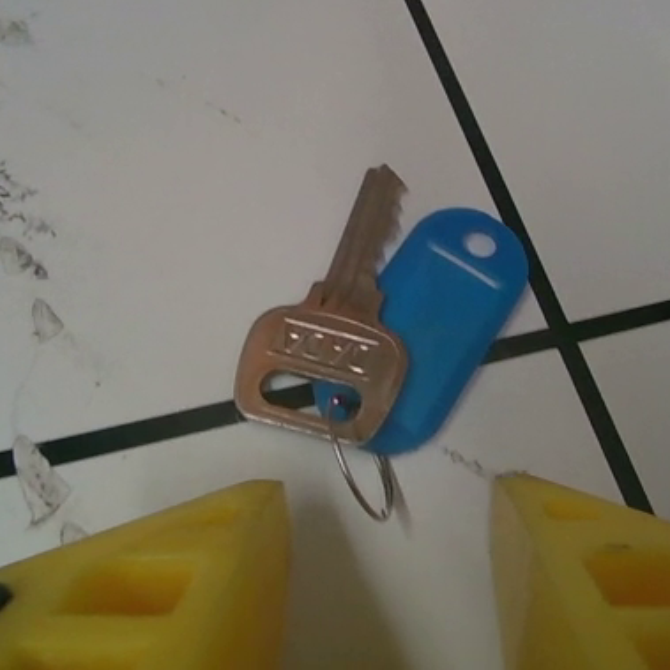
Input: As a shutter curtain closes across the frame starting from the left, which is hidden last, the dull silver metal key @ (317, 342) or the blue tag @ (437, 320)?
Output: The blue tag.
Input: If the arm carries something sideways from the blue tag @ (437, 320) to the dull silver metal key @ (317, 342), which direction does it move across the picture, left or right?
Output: Left.
